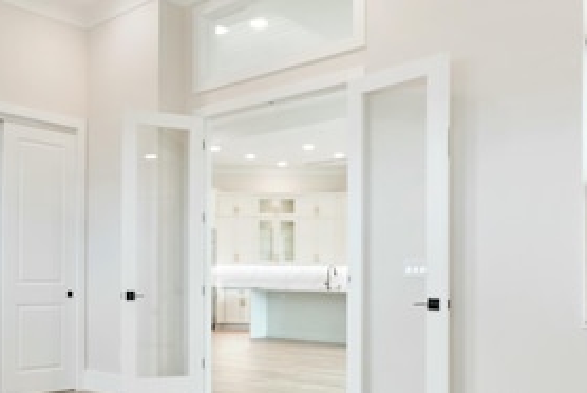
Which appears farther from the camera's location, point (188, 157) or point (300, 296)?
point (300, 296)

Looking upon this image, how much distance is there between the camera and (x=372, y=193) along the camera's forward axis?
4.41 metres

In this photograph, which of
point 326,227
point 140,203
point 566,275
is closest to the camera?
point 566,275

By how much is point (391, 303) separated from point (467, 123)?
1.21 m

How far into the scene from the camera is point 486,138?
3.99m

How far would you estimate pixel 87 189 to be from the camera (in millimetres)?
5635

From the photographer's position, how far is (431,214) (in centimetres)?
397

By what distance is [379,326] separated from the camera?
425cm

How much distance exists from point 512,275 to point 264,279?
6.11 m

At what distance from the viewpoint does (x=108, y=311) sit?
208 inches

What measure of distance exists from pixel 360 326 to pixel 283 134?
580 centimetres

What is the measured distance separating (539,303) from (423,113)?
4.55 ft

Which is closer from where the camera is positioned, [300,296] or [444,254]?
[444,254]

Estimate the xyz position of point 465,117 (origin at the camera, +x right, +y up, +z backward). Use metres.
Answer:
(0.99, 0.45, -4.08)

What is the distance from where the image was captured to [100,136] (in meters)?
5.66

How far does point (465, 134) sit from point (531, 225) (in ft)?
2.22

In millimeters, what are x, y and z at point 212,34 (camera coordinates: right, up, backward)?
(-760, 1414, -5615)

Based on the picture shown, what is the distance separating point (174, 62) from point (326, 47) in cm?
146

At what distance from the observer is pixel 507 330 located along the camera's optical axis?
3779 millimetres

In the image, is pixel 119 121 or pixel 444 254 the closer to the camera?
pixel 444 254

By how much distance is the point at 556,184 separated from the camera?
375 centimetres

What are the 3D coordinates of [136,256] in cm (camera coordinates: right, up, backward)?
(-132, -50, -495)

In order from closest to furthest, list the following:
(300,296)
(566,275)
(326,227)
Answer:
(566,275)
(300,296)
(326,227)
